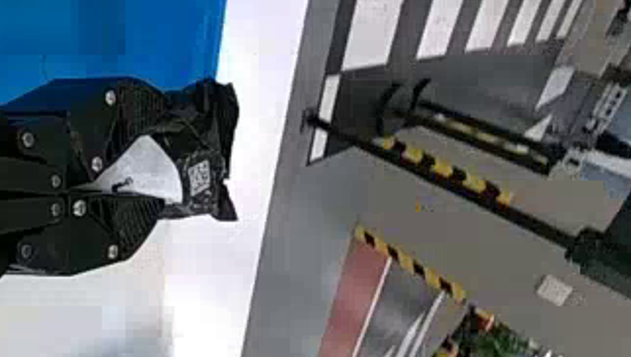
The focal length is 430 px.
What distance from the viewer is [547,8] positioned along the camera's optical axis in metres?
4.192

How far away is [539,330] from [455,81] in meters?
1.755

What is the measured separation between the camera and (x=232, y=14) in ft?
1.270

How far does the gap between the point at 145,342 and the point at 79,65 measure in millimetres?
338

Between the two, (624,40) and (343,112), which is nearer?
(343,112)

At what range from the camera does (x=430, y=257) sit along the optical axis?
2.560 metres

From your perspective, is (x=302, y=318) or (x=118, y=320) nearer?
(x=118, y=320)

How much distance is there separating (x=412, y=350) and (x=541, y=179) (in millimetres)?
5280

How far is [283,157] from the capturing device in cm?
188.0

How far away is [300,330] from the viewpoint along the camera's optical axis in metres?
2.958

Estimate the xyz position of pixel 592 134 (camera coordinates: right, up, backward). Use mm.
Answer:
(6836, 1081, -10732)

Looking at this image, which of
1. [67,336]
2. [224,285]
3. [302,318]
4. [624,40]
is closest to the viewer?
[67,336]

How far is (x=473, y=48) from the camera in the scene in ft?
10.213

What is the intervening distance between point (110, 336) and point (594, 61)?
715.4cm

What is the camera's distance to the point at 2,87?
0.837ft

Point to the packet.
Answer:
(206,153)

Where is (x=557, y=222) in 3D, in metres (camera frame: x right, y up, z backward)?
(1.167, -0.215, -2.081)

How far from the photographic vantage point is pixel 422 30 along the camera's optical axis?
7.811 ft
